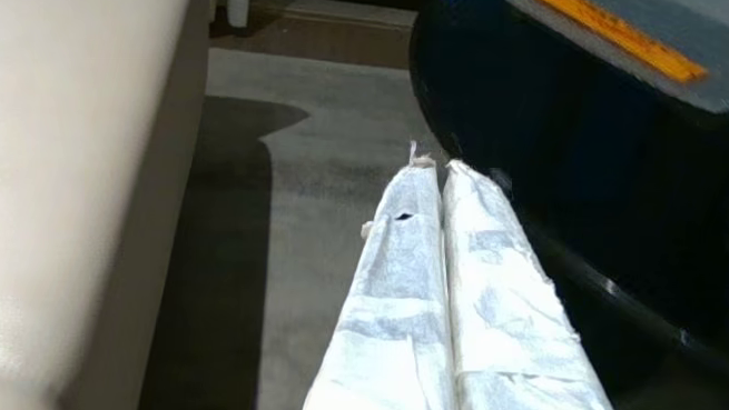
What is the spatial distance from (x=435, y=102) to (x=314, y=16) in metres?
1.255

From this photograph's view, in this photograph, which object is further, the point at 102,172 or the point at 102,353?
the point at 102,172

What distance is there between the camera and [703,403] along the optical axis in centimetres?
98.8

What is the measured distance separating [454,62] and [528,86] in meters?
0.078

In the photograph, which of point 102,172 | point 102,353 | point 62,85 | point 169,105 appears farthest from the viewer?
point 169,105

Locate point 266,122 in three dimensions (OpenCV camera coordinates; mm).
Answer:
(-192, -159, 1411)

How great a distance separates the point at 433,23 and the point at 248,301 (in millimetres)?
473

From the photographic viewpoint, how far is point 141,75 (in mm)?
626

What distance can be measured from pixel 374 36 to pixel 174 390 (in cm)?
114.6

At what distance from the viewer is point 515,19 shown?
858 millimetres

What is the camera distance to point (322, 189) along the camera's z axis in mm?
1269

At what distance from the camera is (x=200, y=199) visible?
3.916 ft

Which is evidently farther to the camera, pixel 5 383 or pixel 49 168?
pixel 49 168

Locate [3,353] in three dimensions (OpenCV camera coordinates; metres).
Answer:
(-0.199, 0.083, 0.396)

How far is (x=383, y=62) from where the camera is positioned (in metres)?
1.695

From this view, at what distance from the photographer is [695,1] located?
101.5 cm

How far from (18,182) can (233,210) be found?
0.692 metres

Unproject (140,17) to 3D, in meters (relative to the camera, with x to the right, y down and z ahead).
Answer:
(-0.217, -0.181, 0.702)

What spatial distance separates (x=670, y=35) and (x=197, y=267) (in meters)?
0.717

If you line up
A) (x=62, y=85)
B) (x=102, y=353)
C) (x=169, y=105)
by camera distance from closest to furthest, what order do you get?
(x=102, y=353) < (x=62, y=85) < (x=169, y=105)

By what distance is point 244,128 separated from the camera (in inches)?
54.53

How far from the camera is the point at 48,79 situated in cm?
58.9
